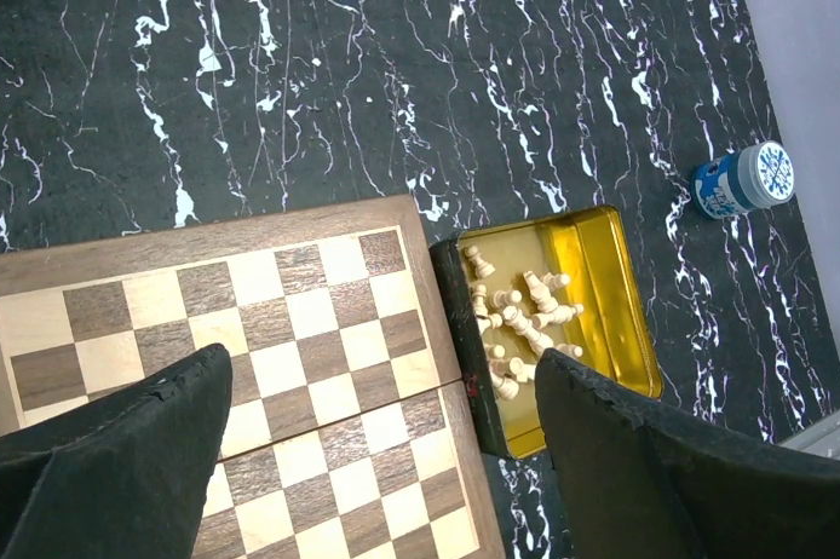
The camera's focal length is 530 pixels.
Grasp planning: width of the blue-and-white can in cm?

6.1

Which one is farther, camera-wise: the pawn seen at column 483, row 266 or the blue-and-white can?

blue-and-white can

